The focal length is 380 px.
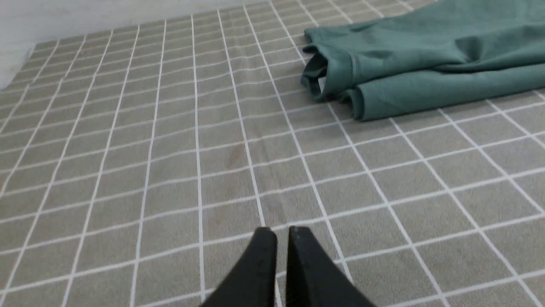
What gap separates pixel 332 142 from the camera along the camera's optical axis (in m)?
0.362

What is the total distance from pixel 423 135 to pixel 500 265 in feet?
0.463

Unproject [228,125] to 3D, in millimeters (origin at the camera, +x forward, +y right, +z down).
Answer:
(410, -49, -36)

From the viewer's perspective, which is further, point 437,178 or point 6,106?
point 6,106

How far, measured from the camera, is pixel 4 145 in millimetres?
440

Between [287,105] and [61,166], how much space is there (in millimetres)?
241

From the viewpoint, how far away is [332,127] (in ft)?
1.250

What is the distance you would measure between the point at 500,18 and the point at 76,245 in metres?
0.495

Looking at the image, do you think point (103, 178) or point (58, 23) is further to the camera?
point (58, 23)

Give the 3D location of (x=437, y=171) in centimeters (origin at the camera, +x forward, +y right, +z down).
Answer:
(31.3, 13.3, 1.1)

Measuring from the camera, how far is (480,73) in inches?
14.87

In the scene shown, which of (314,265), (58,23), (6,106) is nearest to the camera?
(314,265)

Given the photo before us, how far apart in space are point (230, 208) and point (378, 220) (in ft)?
0.380

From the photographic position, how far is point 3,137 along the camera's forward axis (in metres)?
0.455

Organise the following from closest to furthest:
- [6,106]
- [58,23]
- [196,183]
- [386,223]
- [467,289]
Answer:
[467,289] → [386,223] → [196,183] → [6,106] → [58,23]

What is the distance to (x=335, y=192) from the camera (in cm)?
31.0

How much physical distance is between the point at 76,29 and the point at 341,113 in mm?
570

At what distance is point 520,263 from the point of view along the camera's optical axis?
0.790ft

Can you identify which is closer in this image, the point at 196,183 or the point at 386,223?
the point at 386,223

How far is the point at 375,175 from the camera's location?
0.320 metres

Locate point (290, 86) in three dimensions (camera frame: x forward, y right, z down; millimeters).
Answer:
(459, 19, -86)

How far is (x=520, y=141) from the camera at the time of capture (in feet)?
1.076

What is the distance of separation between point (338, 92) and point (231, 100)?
128 millimetres
